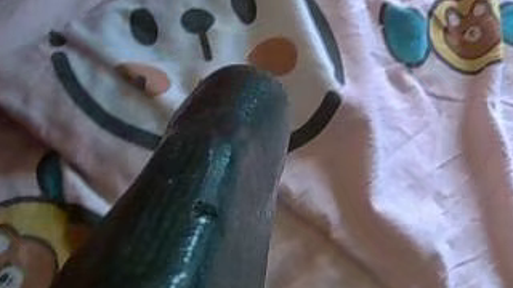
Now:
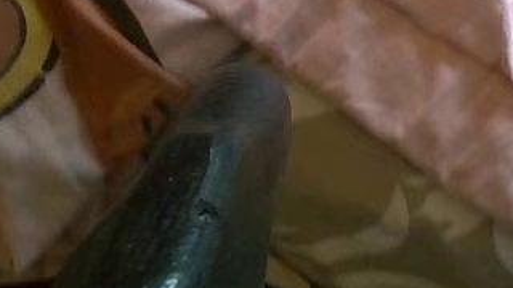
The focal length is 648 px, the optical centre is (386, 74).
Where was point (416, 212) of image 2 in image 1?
out of view
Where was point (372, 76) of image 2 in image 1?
out of view
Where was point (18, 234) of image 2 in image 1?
out of view
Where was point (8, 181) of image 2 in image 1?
out of view
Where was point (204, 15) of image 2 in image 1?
hidden
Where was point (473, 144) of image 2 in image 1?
out of view
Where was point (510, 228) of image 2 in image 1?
out of view
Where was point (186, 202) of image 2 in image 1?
on the gripper
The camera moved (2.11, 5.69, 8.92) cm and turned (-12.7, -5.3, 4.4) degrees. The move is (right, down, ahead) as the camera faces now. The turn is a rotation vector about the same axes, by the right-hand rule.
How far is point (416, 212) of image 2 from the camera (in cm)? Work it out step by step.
Same point in image 1: out of view, so can't triangulate
Estimated depth ~ 31.0 cm
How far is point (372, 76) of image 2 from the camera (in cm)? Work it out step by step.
Same point in image 1: out of view, so can't triangulate
Estimated depth ~ 30.0 cm
